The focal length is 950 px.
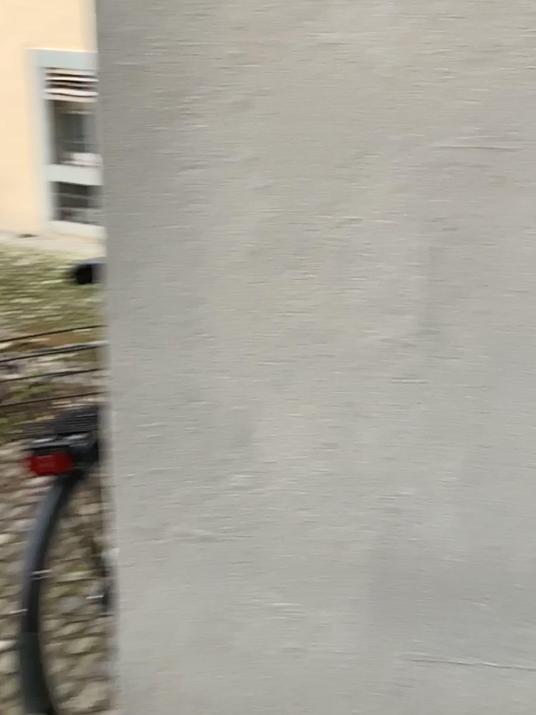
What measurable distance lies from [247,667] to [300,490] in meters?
0.35

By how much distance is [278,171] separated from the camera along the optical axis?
135cm

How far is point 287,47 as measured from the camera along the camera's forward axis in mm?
1287

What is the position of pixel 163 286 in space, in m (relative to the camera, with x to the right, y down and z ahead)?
(-0.16, -0.11, 1.45)

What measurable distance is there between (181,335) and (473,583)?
61cm

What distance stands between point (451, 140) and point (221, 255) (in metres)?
0.38

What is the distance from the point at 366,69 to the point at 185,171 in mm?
304

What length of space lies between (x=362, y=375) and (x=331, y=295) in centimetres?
13

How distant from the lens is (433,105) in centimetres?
128

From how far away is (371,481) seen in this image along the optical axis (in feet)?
4.93

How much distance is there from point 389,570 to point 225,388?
0.40 meters

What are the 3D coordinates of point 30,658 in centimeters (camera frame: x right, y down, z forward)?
(-54, 68, 225)

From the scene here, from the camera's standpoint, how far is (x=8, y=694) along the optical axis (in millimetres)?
2371

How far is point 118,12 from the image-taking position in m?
1.32

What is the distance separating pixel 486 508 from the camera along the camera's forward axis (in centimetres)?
149

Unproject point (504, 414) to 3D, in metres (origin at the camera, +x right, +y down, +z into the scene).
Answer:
(0.36, 0.09, 1.43)

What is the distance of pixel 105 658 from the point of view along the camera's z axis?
246 cm

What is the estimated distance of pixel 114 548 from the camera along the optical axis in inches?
68.7
